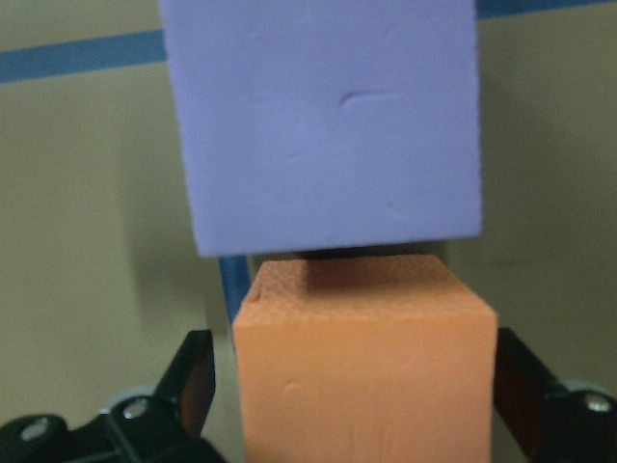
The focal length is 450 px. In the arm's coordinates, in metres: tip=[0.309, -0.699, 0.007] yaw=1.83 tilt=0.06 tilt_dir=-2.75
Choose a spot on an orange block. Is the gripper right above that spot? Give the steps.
Orange block: at (367, 352)
Spot straight below the gripper: (348, 339)
Error right in the image ≈ 0.002 m
Error up in the image ≈ 0.019 m (as if seen from straight overhead; perspective puts the point's pixel below the landing spot)
Image right, in the arm's axes = (cos(yaw), sin(yaw)) = (cos(1.83), sin(1.83)) = (-0.256, 0.967)
Image up, in the arm's axes = (-sin(yaw), cos(yaw)) = (-0.967, -0.256)
Move = error right × image right + error up × image up = 0.002 × (-0.256, 0.967) + 0.019 × (-0.967, -0.256) = (-0.019, -0.003) m
Target = tip + move = (0.309, -0.699) + (-0.019, -0.003) = (0.290, -0.702) m
Length of the move = √((-0.019)² + (-0.003)²) = 0.019 m
Lined up (within 0.02 m)? 0.019 < 0.02, so yes
